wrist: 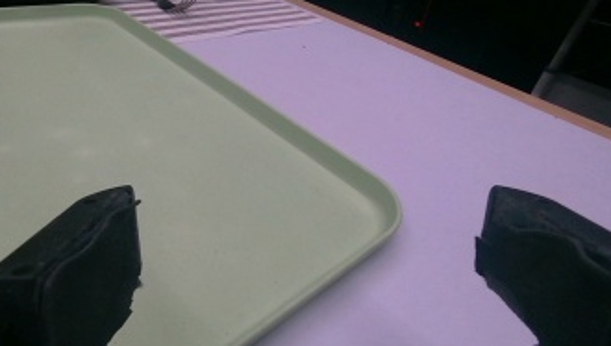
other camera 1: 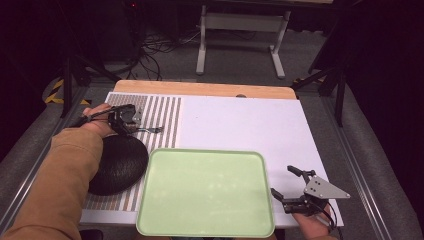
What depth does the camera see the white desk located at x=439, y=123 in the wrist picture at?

0.352 metres.

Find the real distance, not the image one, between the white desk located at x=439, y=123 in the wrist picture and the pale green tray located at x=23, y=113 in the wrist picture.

0.312 metres.

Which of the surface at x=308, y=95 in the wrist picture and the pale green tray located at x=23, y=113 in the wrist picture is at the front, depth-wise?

The pale green tray located at x=23, y=113 in the wrist picture.

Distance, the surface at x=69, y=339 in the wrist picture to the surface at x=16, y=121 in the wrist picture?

0.231 metres.

